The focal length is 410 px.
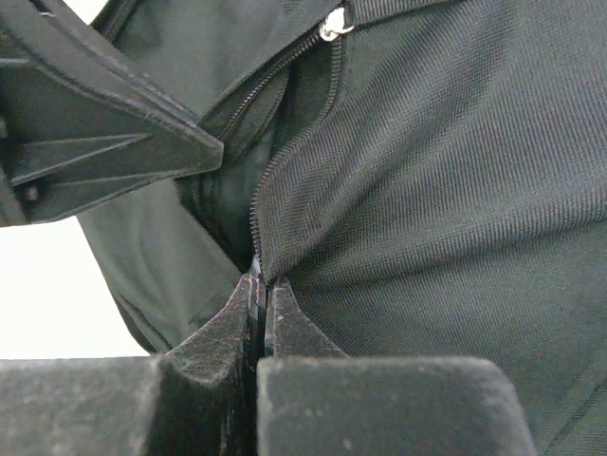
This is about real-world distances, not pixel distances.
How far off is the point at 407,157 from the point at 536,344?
9.0cm

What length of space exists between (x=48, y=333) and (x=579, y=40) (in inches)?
17.10

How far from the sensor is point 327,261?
6.49 inches

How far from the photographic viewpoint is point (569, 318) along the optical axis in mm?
161

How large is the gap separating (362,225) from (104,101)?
10.0cm

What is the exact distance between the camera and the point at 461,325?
0.166m

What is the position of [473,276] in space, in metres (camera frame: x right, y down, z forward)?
(0.066, 0.019, 0.163)

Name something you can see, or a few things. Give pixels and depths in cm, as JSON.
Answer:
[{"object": "bag", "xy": [497, 190], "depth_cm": 14.9}]

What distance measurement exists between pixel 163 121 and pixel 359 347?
0.118 metres

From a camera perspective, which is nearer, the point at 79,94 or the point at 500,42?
the point at 79,94

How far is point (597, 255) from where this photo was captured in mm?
158

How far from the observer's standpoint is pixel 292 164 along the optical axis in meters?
0.151

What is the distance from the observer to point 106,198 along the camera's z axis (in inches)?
6.12

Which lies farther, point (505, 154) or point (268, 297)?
point (505, 154)

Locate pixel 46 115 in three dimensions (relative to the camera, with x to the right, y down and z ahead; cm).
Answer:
(-8.0, -3.5, 12.3)

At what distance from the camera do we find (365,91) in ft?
0.520

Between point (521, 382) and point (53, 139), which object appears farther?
point (521, 382)

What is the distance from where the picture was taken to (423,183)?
0.503 feet
